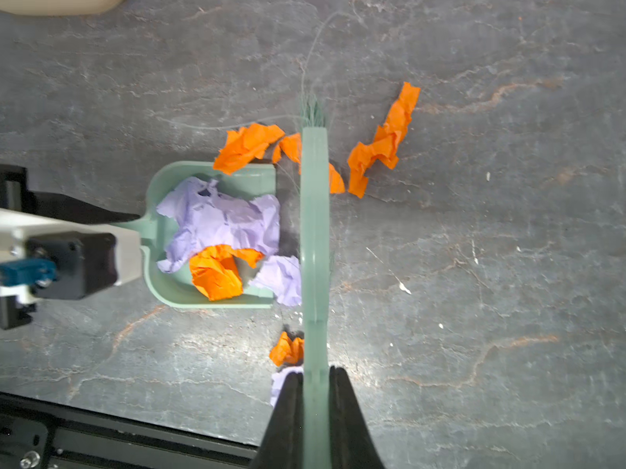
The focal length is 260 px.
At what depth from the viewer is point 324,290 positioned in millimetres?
88

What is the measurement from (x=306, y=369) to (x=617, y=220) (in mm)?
400

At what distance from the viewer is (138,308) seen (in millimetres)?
293

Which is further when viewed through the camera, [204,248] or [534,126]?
[534,126]

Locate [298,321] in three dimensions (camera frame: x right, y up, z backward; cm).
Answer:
(-1.6, -9.0, -29.0)

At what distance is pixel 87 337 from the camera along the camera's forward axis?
29.2 centimetres

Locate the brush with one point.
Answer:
(314,223)

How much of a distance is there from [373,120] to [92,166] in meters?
0.321

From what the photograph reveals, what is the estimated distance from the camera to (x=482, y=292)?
28.8 cm

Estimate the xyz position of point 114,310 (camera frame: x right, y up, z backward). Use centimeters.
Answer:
(-22.0, -7.9, -29.3)

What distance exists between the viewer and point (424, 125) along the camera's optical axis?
11.62 inches

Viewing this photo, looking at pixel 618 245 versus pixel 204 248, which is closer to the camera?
pixel 204 248

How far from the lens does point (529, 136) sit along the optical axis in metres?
0.293

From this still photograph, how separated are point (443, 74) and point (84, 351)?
0.496 m

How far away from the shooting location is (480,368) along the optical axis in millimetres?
286

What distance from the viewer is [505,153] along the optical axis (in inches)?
11.52

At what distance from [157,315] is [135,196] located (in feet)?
0.419
